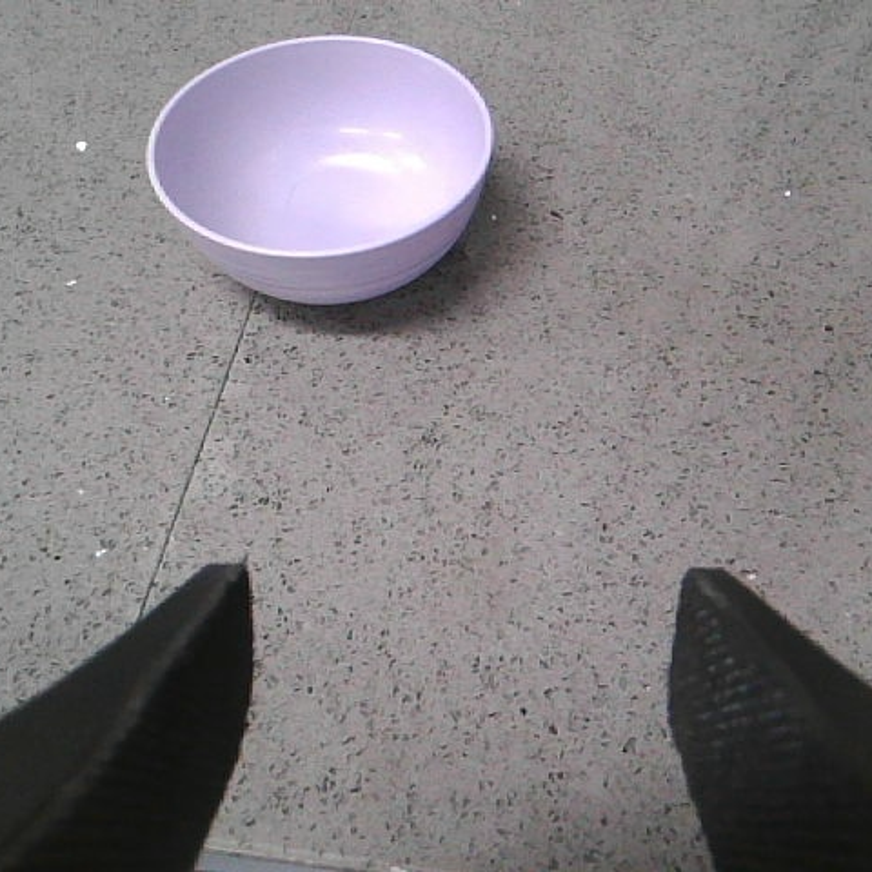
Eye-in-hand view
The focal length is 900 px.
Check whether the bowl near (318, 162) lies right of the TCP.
no

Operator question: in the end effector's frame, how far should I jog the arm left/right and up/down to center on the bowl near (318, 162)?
left: 2.5 inches, up: 1.1 inches

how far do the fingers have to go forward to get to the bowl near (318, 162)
about 12.4 inches

